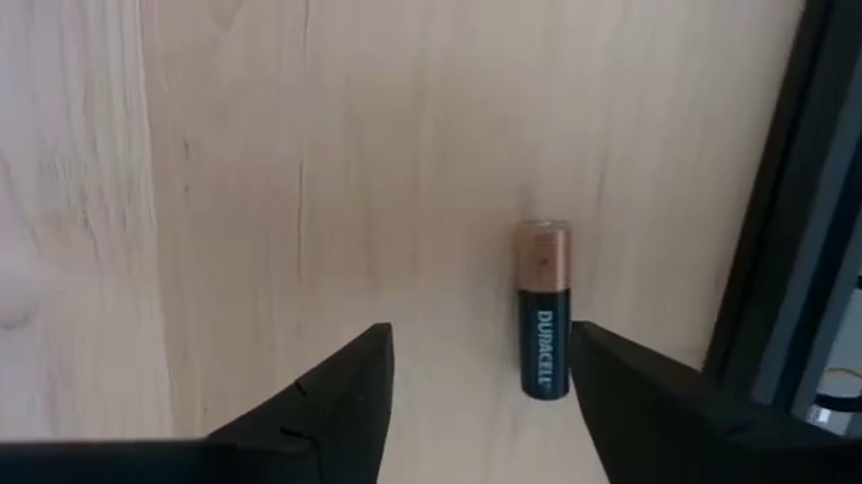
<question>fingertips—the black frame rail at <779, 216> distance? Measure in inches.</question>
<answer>Approximately 3.4in.</answer>
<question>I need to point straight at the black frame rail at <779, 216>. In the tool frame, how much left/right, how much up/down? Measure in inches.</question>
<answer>3.2in to the right, then 0.9in up.</answer>
